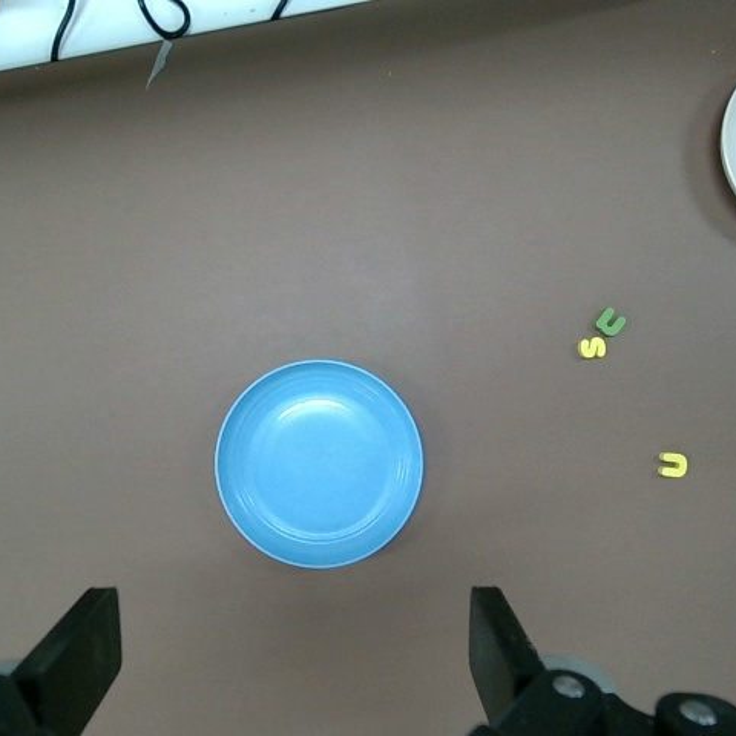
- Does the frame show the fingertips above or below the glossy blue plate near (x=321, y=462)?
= Below
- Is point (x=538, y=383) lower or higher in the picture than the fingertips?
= Higher
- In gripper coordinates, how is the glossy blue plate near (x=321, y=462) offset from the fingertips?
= Left 0.3 cm; down 6.0 cm; forward 41.4 cm
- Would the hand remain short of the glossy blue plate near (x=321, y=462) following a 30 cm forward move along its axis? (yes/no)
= Yes
